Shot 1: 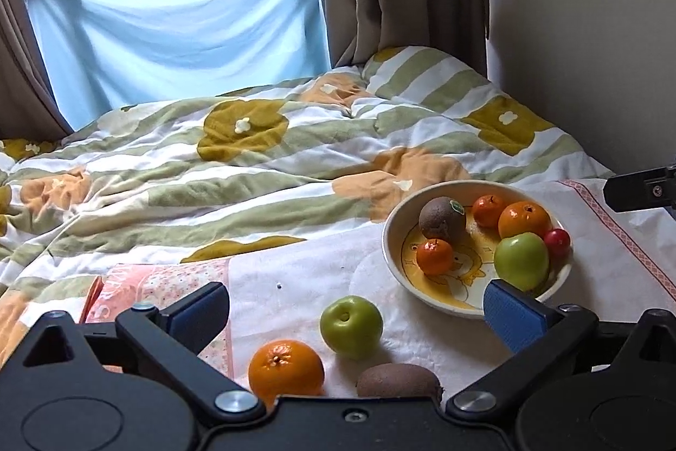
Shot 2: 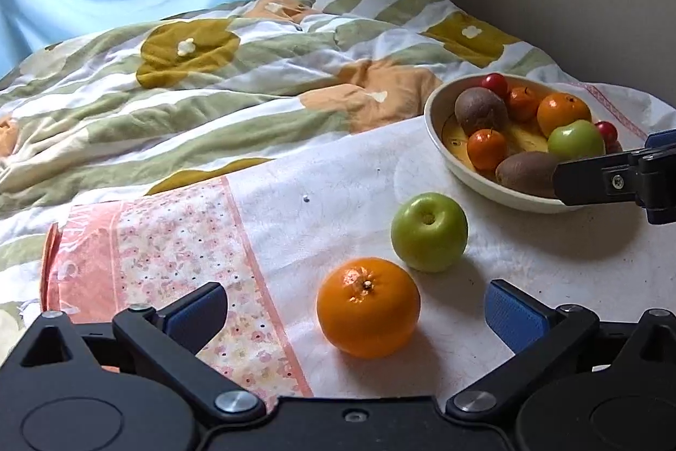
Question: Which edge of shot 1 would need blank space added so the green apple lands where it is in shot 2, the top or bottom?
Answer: Bottom

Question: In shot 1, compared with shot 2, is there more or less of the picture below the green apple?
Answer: Less

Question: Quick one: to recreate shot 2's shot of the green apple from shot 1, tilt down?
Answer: Yes

